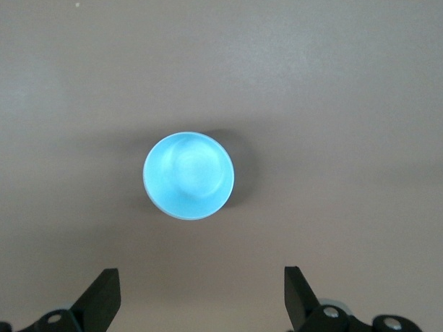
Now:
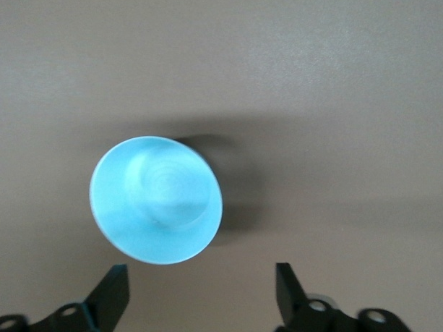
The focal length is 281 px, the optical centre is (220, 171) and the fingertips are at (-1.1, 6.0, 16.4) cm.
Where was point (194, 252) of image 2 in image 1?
[212, 210]
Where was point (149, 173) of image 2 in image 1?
[178, 160]
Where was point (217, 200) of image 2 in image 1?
[230, 175]
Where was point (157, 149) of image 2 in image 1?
[184, 141]
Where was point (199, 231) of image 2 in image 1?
[216, 196]
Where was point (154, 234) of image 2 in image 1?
[183, 201]
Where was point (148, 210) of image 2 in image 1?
[177, 185]
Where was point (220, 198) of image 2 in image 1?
[233, 173]
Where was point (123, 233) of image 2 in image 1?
[162, 200]
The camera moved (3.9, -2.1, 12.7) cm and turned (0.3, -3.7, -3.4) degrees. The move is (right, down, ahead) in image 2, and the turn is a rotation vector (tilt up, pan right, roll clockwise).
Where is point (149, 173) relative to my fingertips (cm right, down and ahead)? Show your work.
Match in image 1: (178, 160)
Lens distortion: small
Corrected for the turn = (178, 160) rotated by (-0.3, 3.7, 3.4) degrees = (197, 160)
Shift in x = 197 - 149 = 48 px
Pixels from centre = 197 - 220 = -23 px
Depth = (focal length * move right - pixels from centre * move ahead) / shift = (281 * 3.9 - (-23) * 12.7) / 48 = (1095.9 - (-292.1)) / 48 = 1388 / 48 = 28.9 cm
Right of the camera = (x - centre x) * depth / focal length = (149 - 220) * 28.9 / 281 = -7.3 cm
Down from the camera = (y - centre y) * depth / focal length = (173 - 171) * 28.9 / 281 = 0.2 cm
Offset = (right, down, depth) - fingertips = (-7.3, 0.2, 28.9) - (-1.1, 6.0, 16.4) = (-6.2, -5.8, 12.5) cm
Between the fingers? no
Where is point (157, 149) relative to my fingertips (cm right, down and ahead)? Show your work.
Match in image 1: (184, 141)
Lens distortion: small
Corrected for the turn = (184, 141) rotated by (-0.3, 3.7, 3.4) degrees = (204, 141)
Shift in x = 204 - 157 = 47 px
Pixels from centre = 204 - 220 = -16 px
Depth = (focal length * move right - pixels from centre * move ahead) / shift = (281 * 3.9 - (-16) * 12.7) / 47 = (1095.9 - (-203.2)) / 47 = 1299.1 / 47 = 27.6 cm
Right of the camera = (x - centre x) * depth / focal length = (157 - 220) * 27.6 / 281 = -6.2 cm
Down from the camera = (y - centre y) * depth / focal length = (149 - 171) * 27.6 / 281 = -2.2 cm
Offset = (right, down, depth) - fingertips = (-6.2, -2.2, 27.6) - (-1.1, 6.0, 16.4) = (-5.1, -8.2, 11.2) cm
Between the fingers? no
